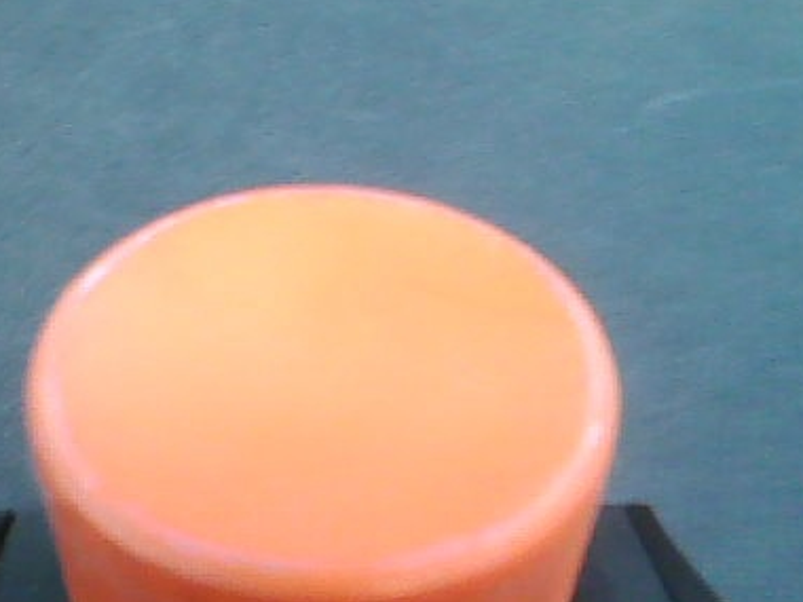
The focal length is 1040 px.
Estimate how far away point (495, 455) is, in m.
0.070
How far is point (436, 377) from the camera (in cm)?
7.6
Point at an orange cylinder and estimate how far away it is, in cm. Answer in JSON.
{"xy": [322, 408], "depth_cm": 7.4}
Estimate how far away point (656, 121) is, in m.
0.255
